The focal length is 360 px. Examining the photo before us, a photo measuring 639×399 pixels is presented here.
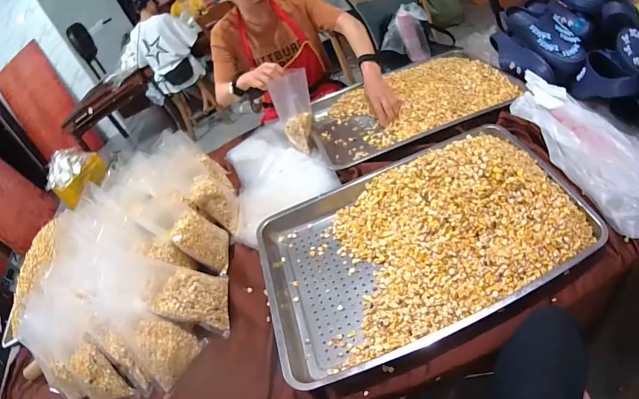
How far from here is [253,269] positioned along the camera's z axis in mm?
728

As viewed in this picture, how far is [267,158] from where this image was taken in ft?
3.39

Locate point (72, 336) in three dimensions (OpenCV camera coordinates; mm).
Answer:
(-518, 281, 597)

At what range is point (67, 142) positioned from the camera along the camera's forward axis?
14.200ft

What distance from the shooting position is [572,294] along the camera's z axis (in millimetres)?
466

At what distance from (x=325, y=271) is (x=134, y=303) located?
1.254 ft

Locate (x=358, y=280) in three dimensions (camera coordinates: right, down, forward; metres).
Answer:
(0.070, 0.144, 0.638)

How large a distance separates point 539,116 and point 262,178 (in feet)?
2.37

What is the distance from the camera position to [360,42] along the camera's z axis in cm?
100.1

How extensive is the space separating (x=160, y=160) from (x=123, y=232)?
0.22 metres

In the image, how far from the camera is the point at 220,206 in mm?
811

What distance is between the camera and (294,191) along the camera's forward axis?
856mm

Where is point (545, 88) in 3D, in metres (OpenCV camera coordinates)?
(0.590, -0.299, 0.783)

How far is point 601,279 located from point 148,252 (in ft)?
2.98

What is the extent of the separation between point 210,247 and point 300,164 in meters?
0.33

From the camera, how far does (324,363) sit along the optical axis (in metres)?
0.53

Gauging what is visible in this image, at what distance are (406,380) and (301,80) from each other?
0.75 meters

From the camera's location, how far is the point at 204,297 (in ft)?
2.10
